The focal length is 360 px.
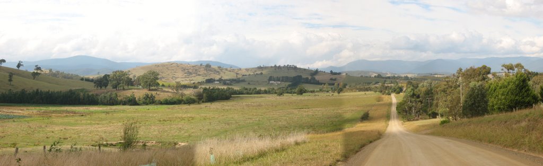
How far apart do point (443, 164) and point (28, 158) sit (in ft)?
53.9

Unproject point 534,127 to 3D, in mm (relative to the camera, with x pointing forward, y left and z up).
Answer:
(19266, -13911, -2354)

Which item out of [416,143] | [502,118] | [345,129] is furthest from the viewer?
[345,129]

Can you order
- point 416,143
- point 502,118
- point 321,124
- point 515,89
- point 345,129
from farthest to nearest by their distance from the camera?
point 321,124, point 345,129, point 515,89, point 502,118, point 416,143

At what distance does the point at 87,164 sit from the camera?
574 inches

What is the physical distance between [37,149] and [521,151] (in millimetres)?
30563

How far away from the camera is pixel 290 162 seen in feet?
50.0

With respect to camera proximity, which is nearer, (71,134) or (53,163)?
(53,163)

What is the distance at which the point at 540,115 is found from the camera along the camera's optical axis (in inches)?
934

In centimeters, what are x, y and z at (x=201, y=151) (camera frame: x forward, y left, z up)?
(1778, 340, -334)

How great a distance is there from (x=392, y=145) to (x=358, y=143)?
218 cm

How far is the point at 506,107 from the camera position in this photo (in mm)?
52250

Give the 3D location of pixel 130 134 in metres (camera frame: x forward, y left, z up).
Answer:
(20.08, 7.78, -2.86)

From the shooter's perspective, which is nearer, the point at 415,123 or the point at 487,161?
the point at 487,161

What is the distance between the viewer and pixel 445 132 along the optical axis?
3731 centimetres

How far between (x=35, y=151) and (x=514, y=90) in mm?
57172

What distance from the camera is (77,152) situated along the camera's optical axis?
18.7 m

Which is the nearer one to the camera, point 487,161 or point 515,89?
point 487,161

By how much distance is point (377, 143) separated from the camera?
25094 mm

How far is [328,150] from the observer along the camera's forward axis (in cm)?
1872

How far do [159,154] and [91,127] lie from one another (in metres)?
60.7

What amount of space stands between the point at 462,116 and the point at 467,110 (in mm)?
2368

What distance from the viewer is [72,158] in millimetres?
14938
